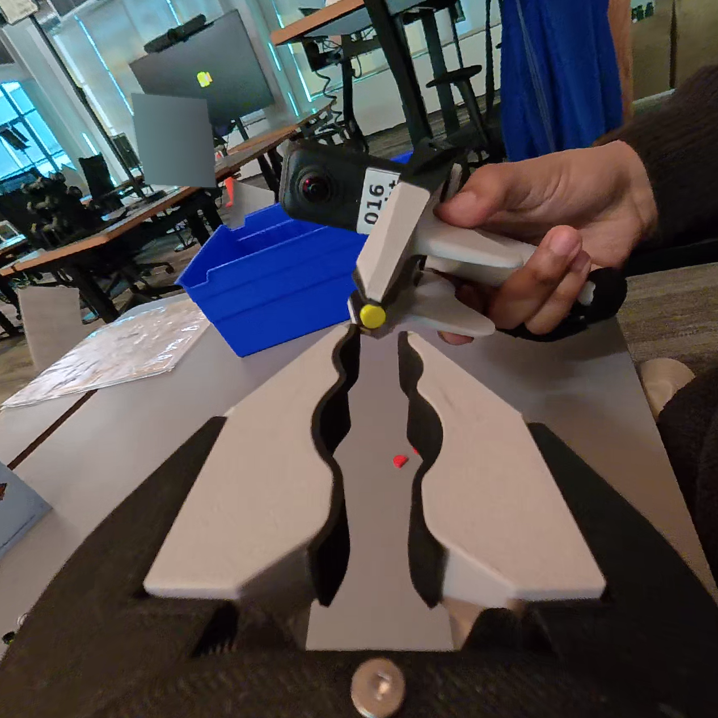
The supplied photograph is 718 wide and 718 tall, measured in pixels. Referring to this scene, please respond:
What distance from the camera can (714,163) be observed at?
250mm

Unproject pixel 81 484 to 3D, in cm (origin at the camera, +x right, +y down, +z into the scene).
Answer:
(-24.1, 11.2, 41.4)

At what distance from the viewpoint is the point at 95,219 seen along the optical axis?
8.014ft

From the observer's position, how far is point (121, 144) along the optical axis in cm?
407.9

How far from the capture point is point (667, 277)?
5.189 ft

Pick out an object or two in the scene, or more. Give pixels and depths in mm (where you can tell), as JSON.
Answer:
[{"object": "crinkled clear plastic bag", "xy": [113, 357]}, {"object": "small round yellow lego stud", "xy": [371, 315], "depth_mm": 150}, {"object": "blue plastic bin", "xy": [266, 286], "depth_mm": 461}, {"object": "pale grey table", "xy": [549, 386], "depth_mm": 296}]

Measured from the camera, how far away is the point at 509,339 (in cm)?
35.7

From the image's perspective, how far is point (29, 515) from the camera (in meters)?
0.39

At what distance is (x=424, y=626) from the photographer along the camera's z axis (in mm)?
200

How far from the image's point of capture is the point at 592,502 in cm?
7.4

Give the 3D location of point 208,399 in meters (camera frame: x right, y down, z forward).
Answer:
(-0.146, 0.042, 0.462)

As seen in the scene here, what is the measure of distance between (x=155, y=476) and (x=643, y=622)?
80 mm
